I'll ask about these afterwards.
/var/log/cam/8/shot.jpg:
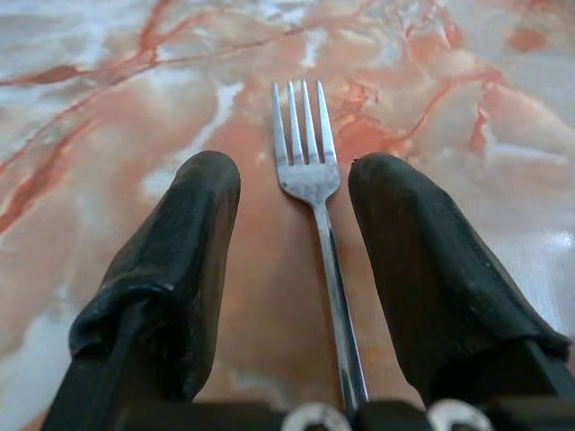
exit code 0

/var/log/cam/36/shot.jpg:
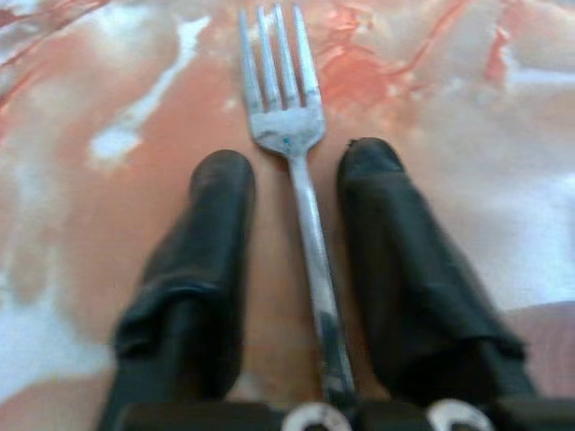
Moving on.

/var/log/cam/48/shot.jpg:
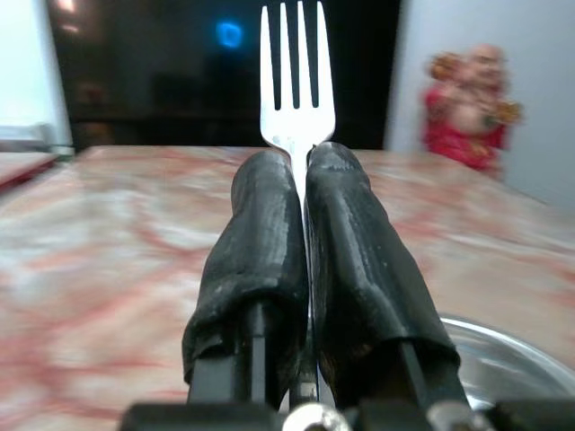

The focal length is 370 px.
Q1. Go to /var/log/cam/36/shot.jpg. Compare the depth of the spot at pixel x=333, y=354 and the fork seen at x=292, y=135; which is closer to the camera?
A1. Going with the spot at pixel x=333, y=354.

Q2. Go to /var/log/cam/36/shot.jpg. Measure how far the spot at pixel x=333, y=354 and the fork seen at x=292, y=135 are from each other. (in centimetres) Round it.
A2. ~7 centimetres

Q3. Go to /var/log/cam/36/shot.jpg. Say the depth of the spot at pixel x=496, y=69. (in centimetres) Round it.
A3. It's about 13 centimetres away.

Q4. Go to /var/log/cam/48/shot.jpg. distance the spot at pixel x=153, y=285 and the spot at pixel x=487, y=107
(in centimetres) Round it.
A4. approx 114 centimetres

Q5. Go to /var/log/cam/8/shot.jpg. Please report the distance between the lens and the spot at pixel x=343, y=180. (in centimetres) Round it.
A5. Estimated at 13 centimetres.

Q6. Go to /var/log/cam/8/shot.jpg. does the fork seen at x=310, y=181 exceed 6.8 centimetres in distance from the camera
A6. Yep.

